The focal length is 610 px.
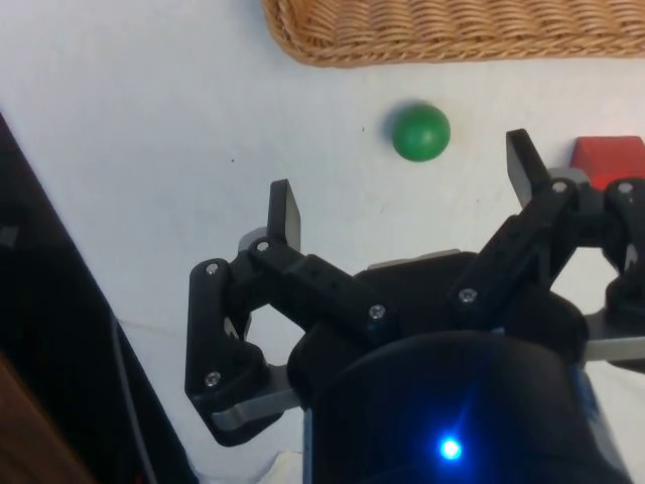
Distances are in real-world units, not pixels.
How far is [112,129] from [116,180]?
53 millimetres

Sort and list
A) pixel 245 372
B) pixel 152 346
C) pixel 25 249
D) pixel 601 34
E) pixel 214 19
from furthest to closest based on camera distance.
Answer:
pixel 25 249 > pixel 152 346 > pixel 214 19 > pixel 601 34 > pixel 245 372

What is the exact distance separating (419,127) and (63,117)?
284mm

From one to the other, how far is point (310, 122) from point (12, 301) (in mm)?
1575

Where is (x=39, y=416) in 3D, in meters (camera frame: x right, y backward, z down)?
(-0.410, -0.890, 0.236)

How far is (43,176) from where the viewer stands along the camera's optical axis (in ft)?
1.78

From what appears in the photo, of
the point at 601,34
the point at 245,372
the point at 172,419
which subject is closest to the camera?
the point at 245,372

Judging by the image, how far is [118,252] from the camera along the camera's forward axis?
60.1 centimetres

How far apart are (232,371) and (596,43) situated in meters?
0.33

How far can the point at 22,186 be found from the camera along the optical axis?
1.61 metres

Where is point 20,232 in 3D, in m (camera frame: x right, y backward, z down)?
(-0.843, -1.715, -0.057)

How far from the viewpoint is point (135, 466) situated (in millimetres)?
1198

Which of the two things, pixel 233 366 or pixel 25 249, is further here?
pixel 25 249

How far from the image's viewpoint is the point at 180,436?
0.84 m

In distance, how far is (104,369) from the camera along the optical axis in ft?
5.12

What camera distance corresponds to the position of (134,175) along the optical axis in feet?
1.76

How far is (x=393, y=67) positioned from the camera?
1.487 feet

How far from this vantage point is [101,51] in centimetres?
45.7

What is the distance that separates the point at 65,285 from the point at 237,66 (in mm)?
1516

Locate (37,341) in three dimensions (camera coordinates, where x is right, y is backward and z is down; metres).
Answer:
(-0.826, -1.780, 0.254)

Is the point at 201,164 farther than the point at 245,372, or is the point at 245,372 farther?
the point at 201,164

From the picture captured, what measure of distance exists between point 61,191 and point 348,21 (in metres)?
0.31

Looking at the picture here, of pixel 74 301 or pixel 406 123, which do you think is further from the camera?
pixel 74 301
